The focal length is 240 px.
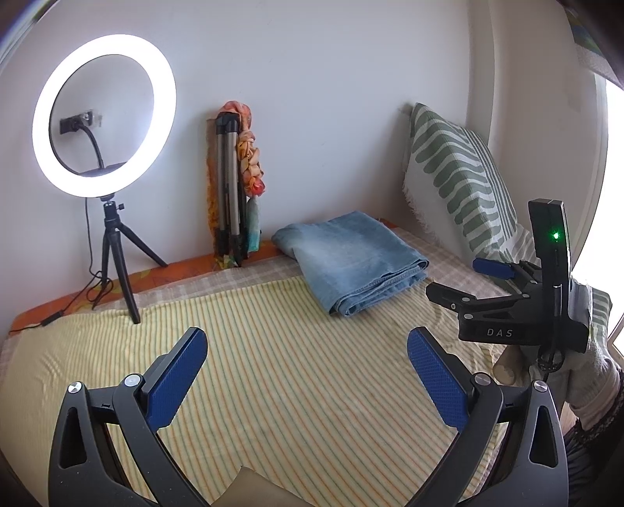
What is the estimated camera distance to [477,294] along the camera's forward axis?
0.449 metres

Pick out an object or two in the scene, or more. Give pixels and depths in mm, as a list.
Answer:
- yellow striped cloth (273, 351): 310 mm

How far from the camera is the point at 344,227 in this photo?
1.851 feet

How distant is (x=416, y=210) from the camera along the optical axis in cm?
67.4

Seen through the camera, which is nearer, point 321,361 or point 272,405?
point 272,405

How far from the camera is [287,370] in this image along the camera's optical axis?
286 mm

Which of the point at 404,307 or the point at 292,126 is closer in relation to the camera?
the point at 404,307

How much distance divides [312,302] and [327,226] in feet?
0.737

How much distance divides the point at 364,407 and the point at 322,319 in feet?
0.517

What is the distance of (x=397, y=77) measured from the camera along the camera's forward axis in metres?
0.532

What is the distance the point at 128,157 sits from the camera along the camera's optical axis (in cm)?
31.8

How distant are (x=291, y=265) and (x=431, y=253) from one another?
1.261ft

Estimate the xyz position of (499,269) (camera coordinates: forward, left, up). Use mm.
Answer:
(210, -218, -13)

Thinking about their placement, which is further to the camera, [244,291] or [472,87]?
[472,87]

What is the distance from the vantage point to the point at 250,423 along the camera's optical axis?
8.51 inches

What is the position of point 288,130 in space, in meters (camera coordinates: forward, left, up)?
(0.475, 0.042, 0.282)

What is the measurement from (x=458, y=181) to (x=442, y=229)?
149 millimetres

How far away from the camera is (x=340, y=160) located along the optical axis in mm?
589
